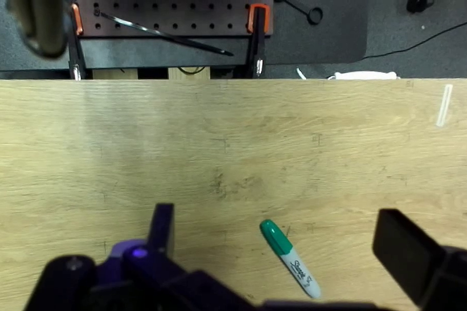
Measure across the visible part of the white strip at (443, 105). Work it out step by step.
Actual size ≈ 5.8 cm
Edge pixels: (439, 126), (449, 84)
Size in pixels = √((449 - 439)² + (126 - 84)²) = 43 px
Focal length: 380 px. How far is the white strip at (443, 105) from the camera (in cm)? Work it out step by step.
Depth = focal length × actual size / size in pixels = 380 × 5.8 / 43 = 51.3 cm
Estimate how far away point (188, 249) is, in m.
0.488
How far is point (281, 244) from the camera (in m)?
0.488
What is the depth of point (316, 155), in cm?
49.6
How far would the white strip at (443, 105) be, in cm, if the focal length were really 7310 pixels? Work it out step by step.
Depth = focal length × actual size / size in pixels = 7310 × 5.8 / 43 = 986.0 cm
